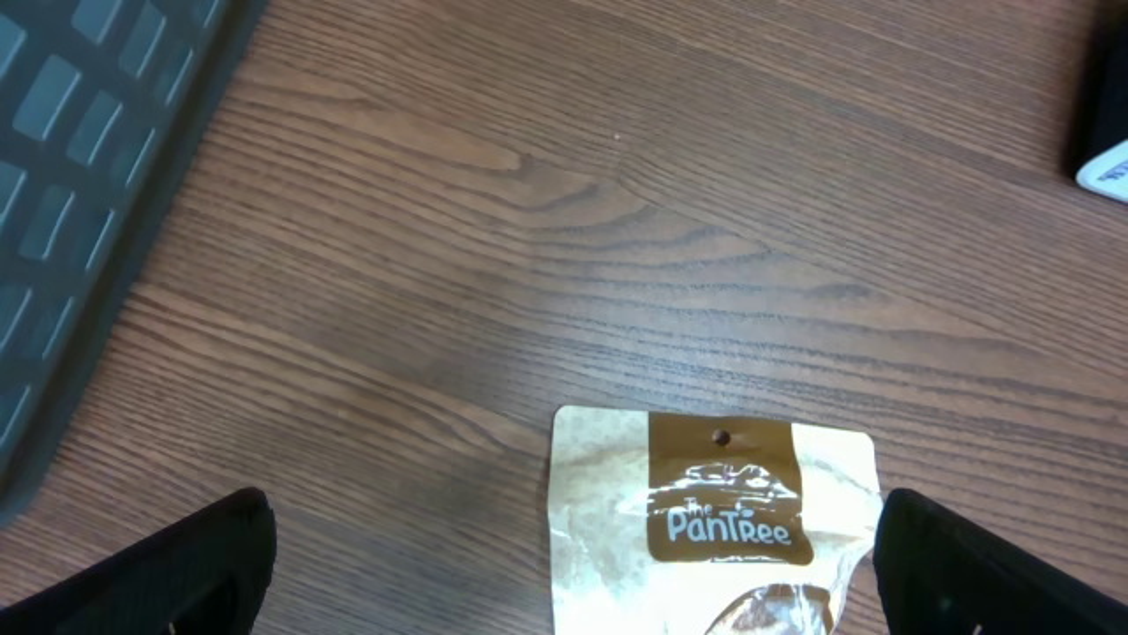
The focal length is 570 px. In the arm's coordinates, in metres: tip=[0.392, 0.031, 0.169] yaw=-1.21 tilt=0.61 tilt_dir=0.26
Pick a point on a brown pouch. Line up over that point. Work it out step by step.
Brown pouch: pixel (714, 512)
Going straight down, the gripper lands at: (535, 445)
Offset right in the image ~ 0.076 m
Offset up in the image ~ -0.027 m
Image right, in the arm's axes = (cos(yaw), sin(yaw)) = (cos(-1.21), sin(-1.21)) = (0.353, -0.936)
Image up, in the arm's axes = (-sin(yaw), cos(yaw)) = (0.936, 0.353)
Move = offset right * image right + offset up * image up = 0.076 * (0.353, -0.936) + (-0.027) * (0.936, 0.353) = (0.002, -0.081) m
Target = tip + move = (0.392, 0.031) + (0.002, -0.081) = (0.394, -0.050) m
Distance to move = sqrt(0.002**2 + (-0.081)**2) = 0.081 m
Lined up to begin with (within 0.02 m)? 0.081 >= 0.02, so no
